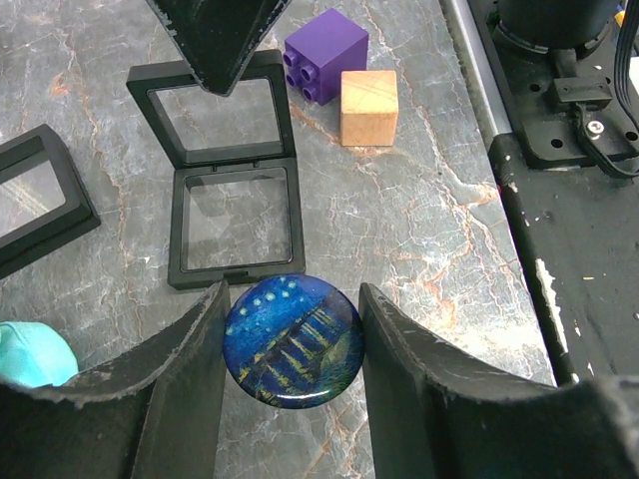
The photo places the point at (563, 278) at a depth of 21.6 cm.
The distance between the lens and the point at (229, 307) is 13.7 cm.
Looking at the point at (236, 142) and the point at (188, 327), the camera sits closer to the point at (188, 327).
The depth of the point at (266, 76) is 18.9 cm.
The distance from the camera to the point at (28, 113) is 27.5 cm.
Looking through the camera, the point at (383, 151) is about 25.2 cm away.
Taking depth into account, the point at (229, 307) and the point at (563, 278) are 16.8 cm apart.
